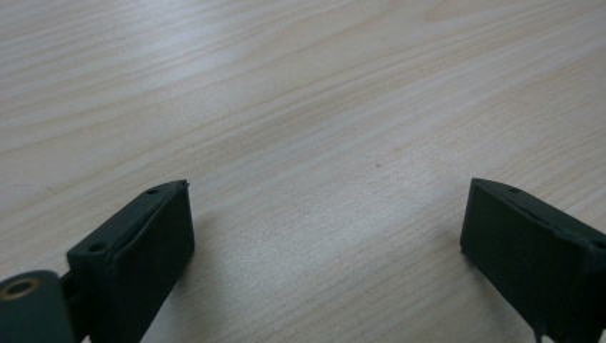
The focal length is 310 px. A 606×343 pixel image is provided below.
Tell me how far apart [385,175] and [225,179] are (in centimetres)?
5.9

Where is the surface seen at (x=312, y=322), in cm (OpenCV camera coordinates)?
(0.3, 4.5, 9.2)

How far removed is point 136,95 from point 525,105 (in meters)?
0.165

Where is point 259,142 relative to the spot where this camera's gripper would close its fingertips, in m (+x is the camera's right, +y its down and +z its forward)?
(-0.027, -0.019, 0.007)

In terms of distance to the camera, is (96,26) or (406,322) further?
(96,26)

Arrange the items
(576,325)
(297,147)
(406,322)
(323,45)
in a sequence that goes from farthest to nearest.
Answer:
(323,45), (297,147), (406,322), (576,325)

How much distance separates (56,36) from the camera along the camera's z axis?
0.476 ft

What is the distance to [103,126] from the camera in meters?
0.122

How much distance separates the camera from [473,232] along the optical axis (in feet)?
0.284

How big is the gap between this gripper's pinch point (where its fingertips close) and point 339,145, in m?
0.020

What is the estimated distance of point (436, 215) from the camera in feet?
0.356

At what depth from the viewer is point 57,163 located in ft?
0.376

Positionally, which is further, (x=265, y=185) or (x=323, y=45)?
(x=323, y=45)

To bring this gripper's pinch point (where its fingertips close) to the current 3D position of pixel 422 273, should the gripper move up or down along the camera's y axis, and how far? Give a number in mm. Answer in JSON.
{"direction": "down", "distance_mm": 25}

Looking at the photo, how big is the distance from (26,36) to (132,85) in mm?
63

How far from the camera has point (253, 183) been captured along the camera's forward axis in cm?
11.3

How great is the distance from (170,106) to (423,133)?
10.4cm

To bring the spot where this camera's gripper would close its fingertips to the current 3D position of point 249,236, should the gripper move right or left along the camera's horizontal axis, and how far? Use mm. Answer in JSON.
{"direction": "left", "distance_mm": 28}

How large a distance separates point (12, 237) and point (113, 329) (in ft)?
0.249

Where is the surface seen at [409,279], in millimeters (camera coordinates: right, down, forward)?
(34, 34, 98)

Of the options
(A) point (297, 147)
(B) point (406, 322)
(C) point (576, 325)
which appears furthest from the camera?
(A) point (297, 147)

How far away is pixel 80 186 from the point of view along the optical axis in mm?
111

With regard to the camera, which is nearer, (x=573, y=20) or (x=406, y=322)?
(x=406, y=322)

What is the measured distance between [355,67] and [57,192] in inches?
4.99

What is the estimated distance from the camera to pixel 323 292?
0.096 m

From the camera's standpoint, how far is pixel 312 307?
3.70 inches

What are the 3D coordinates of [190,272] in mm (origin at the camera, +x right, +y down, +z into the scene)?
(-36, 32, 98)
